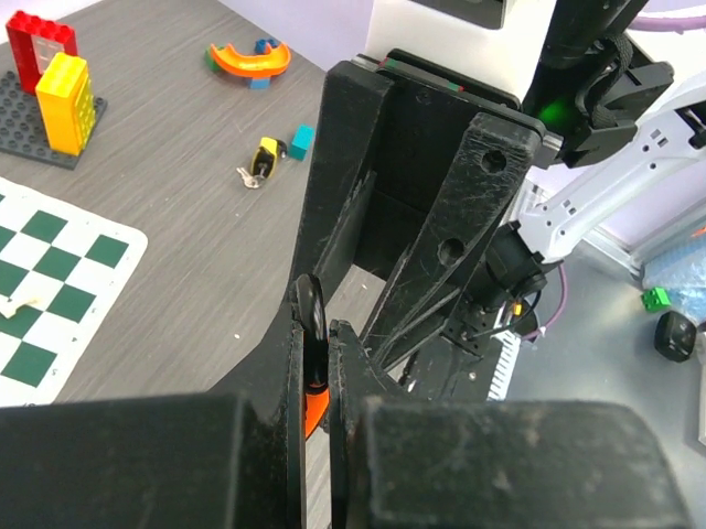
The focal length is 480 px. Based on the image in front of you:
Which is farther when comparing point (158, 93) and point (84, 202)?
point (158, 93)

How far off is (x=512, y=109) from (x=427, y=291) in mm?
68

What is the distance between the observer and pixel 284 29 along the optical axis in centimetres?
87.7

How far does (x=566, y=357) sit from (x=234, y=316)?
1.584ft

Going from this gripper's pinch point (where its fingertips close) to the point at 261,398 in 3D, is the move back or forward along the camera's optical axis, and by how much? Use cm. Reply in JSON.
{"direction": "back", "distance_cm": 7.1}

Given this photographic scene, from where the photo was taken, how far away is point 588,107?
0.824 feet

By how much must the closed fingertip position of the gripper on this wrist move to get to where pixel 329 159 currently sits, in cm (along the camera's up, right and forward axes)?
(5.6, 0.1, 2.1)

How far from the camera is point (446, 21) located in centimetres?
15.4

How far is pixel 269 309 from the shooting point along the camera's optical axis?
22.78 inches

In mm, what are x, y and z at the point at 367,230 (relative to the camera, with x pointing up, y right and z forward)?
(15, 6, 209)

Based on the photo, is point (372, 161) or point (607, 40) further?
point (607, 40)

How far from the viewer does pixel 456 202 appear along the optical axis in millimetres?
160

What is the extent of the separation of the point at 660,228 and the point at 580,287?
0.634 ft

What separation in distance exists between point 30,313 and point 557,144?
20.30 inches

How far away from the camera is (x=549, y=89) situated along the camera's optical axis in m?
0.253

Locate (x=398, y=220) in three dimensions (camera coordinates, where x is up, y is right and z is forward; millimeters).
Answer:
(18, 19, 198)

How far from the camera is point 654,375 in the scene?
0.756 m

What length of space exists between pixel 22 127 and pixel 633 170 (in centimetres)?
70.0

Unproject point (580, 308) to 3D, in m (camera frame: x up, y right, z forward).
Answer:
(-0.070, 0.363, 0.774)

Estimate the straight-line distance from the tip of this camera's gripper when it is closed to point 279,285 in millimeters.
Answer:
458

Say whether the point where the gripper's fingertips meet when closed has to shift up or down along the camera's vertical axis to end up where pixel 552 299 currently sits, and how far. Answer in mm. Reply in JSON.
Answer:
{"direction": "down", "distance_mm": 36}

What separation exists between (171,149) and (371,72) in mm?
560

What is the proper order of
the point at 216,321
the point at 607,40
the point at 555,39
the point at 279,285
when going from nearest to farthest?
the point at 555,39 < the point at 607,40 < the point at 216,321 < the point at 279,285

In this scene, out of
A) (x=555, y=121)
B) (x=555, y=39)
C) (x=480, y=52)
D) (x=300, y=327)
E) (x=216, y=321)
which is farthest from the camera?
(x=216, y=321)

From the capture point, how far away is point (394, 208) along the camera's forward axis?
0.641 feet

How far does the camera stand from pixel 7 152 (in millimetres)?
555
